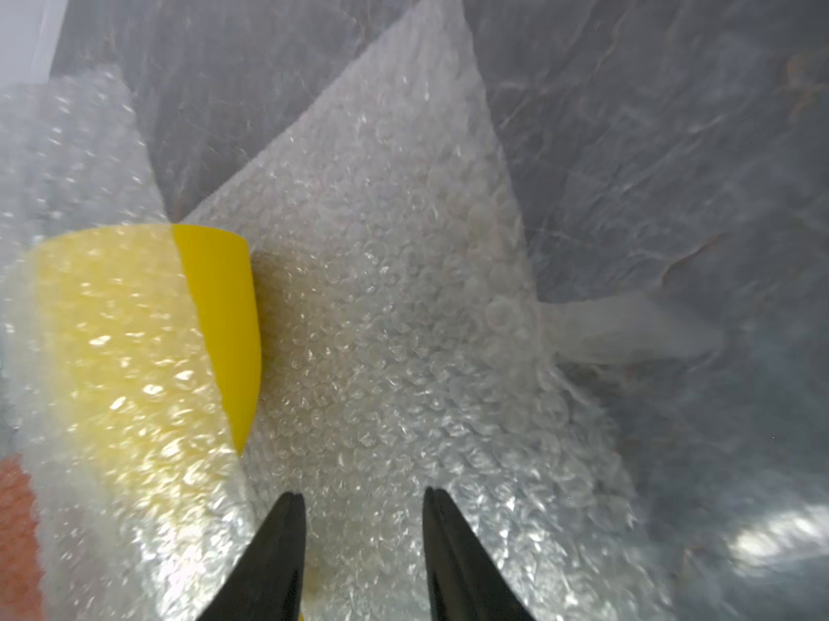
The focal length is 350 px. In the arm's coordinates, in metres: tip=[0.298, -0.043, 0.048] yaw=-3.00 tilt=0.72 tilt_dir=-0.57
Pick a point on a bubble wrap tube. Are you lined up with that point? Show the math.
Bubble wrap tube: pixel (415, 391)
Spot straight below the gripper: (430, 452)
Error right in the picture ≈ -0.007 m
Error up in the picture ≈ 0.020 m
Picture right, in the arm's axes = (cos(yaw), sin(yaw)) = (cos(-3.00), sin(-3.00)) = (-0.990, -0.141)
Picture up, in the arm's axes = (-sin(yaw), cos(yaw)) = (0.141, -0.990)
Move = error right · picture right + error up · picture up = -0.007 · (-0.990, -0.141) + 0.020 · (0.141, -0.990) = (0.010, -0.019) m
Target = tip + move = (0.298, -0.043) + (0.010, -0.019) = (0.308, -0.062) m
Distance to move = √(0.010² + (-0.019)²) = 0.021 m
Lined up (within 0.02 m)? 0.021 ≥ 0.02, so no
